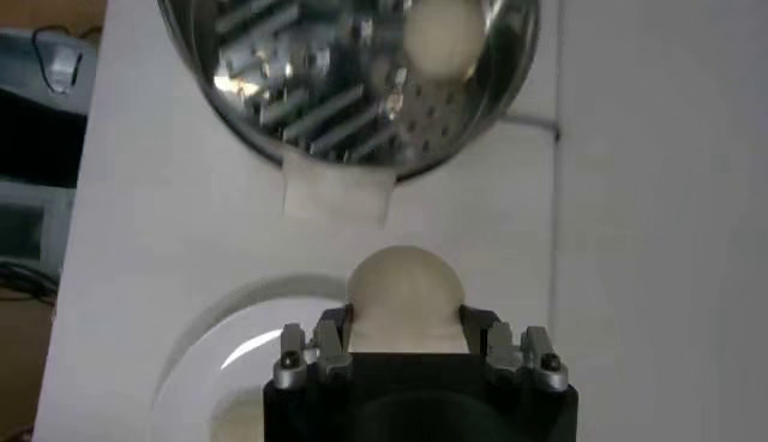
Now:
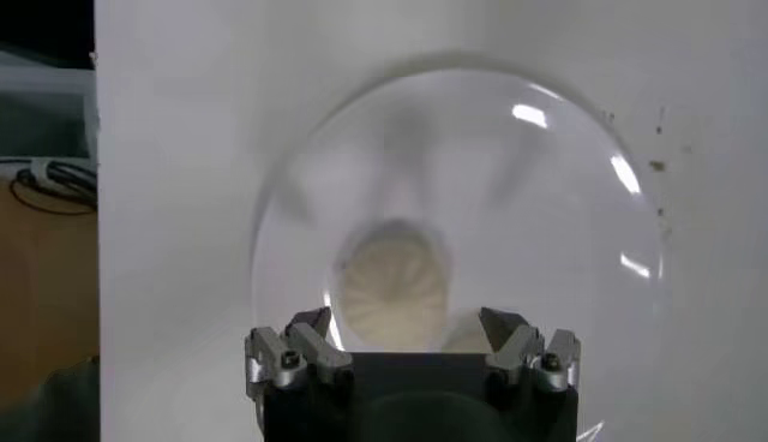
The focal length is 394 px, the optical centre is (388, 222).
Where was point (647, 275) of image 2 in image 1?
out of view
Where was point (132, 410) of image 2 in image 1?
out of view
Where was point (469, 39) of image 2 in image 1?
[309, 292]
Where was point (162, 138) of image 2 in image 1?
[100, 336]
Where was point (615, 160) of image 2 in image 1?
hidden
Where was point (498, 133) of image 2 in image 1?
hidden
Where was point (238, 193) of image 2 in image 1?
[143, 376]
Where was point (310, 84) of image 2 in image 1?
[204, 311]
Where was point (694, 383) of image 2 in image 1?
out of view
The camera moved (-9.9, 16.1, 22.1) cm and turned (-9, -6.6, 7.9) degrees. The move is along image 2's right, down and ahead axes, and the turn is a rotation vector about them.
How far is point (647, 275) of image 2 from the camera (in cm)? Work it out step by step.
Same point in image 1: out of view, so can't triangulate
Depth by eye ≈ 32.2 cm
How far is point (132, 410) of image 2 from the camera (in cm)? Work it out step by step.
Same point in image 1: out of view, so can't triangulate
Depth by eye ≈ 29.3 cm
